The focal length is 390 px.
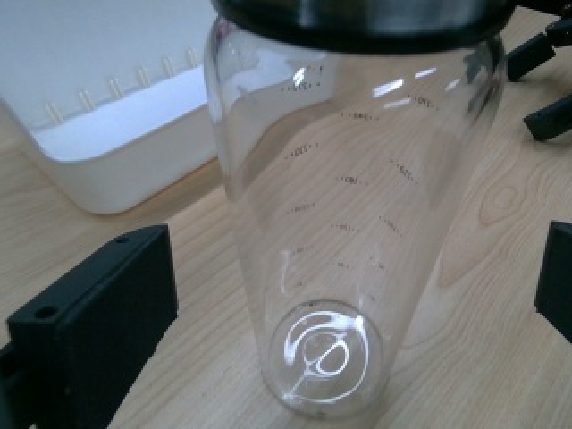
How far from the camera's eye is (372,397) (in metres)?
0.16

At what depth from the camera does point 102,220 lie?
0.24 metres

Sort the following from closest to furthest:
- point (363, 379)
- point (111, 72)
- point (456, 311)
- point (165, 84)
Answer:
point (363, 379) → point (456, 311) → point (111, 72) → point (165, 84)

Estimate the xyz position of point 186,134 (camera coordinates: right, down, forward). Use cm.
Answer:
(-5.8, -4.7, 23.3)

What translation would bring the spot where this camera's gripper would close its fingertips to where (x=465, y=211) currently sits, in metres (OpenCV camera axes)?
(0.094, -0.009, 0.122)

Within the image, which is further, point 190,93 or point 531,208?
point 190,93

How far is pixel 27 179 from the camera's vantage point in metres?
0.27

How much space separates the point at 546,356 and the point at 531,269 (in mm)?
51

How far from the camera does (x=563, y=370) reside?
166mm

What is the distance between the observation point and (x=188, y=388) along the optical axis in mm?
170

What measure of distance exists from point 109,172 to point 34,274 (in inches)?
2.65

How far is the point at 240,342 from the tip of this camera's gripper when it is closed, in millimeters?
96

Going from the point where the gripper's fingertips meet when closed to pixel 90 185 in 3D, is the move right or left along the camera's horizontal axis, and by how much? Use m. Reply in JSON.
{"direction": "left", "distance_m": 0.121}

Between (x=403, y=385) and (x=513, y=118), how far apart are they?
0.809 ft

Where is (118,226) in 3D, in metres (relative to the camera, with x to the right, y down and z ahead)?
(-0.098, 0.007, 0.236)

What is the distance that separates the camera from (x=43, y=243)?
0.751 ft

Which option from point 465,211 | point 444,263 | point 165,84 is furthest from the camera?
point 165,84

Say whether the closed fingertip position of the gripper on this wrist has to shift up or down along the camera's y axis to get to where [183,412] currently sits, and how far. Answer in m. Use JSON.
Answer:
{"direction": "down", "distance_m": 0.074}

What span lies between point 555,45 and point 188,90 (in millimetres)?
318

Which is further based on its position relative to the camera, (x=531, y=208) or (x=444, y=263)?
(x=531, y=208)

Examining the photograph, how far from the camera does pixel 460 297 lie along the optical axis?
19.4 centimetres

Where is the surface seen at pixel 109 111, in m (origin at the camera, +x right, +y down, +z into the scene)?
(-0.139, -0.082, 0.317)

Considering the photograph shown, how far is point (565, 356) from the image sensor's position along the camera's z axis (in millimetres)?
170

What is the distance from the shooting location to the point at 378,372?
167 millimetres

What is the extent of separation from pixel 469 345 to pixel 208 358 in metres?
0.12

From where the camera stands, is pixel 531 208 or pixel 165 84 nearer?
pixel 531 208

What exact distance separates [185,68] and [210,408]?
11.72 inches
